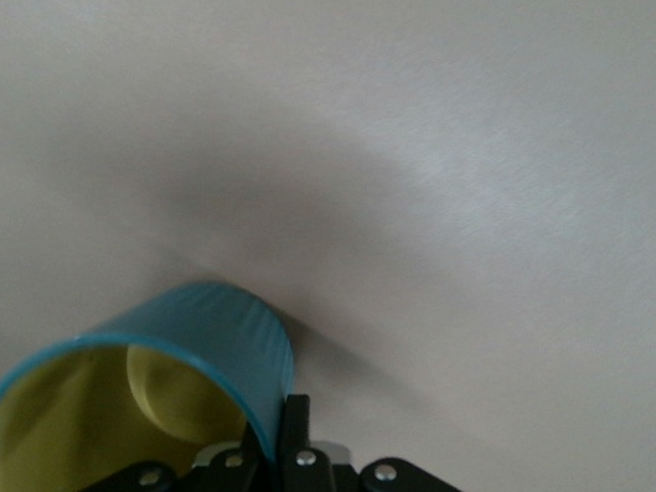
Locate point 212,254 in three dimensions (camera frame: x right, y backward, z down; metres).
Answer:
(-0.049, -0.201, 0.004)

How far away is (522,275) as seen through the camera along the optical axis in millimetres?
196

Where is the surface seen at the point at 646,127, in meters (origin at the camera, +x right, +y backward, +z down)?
(0.120, -0.184, -0.045)

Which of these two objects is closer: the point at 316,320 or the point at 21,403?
the point at 21,403

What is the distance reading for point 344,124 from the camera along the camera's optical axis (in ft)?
0.620

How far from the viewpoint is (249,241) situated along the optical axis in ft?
0.653

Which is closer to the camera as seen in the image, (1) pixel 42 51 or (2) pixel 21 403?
(2) pixel 21 403

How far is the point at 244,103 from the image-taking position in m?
0.190

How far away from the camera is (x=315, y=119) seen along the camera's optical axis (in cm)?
18.9

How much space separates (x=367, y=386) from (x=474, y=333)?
0.050 metres

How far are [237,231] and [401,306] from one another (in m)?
0.075

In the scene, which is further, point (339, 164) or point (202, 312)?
point (339, 164)

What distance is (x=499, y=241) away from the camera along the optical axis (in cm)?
19.4

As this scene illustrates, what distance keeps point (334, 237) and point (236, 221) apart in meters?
0.041

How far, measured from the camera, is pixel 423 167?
0.190m

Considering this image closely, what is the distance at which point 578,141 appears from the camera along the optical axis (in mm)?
186

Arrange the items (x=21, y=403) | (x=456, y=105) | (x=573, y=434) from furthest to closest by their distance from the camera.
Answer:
(x=573, y=434) → (x=456, y=105) → (x=21, y=403)

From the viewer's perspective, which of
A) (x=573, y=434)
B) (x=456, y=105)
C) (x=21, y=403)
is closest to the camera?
(x=21, y=403)

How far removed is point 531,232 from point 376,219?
62 millimetres

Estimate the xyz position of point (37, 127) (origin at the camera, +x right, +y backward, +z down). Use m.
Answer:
(-0.121, -0.195, -0.050)

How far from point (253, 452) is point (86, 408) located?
0.091m

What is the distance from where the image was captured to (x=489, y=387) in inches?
8.05

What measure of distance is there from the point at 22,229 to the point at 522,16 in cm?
22.1
